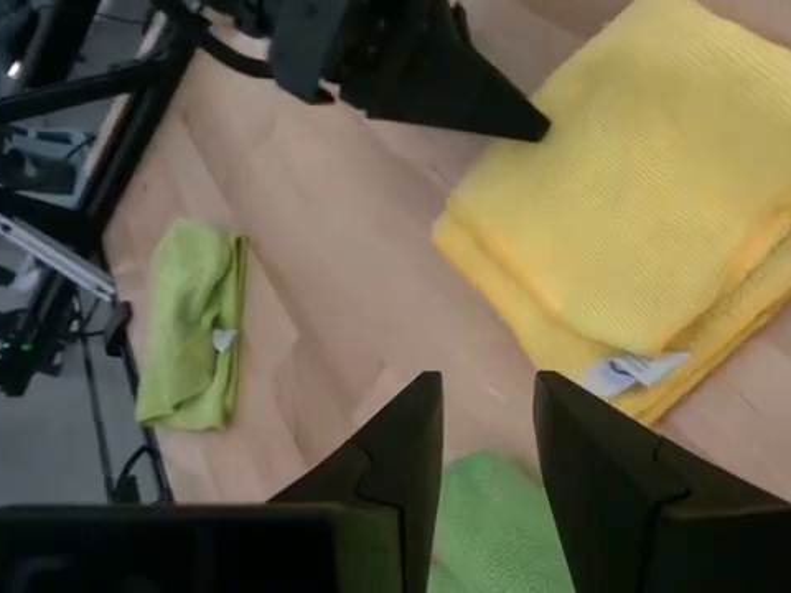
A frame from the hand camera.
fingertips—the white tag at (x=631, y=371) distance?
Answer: 4.9 inches
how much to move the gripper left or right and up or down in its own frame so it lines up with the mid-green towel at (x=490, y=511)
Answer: right: 0.4 inches, down: 4.4 inches
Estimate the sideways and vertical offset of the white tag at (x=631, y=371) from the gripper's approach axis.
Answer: right: 2.6 inches, down: 1.9 inches
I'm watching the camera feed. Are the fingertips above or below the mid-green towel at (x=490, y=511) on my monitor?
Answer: above
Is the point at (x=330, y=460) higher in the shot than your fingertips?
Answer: no
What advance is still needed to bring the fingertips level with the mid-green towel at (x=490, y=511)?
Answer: 3.4 inches
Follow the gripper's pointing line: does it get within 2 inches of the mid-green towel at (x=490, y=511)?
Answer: no
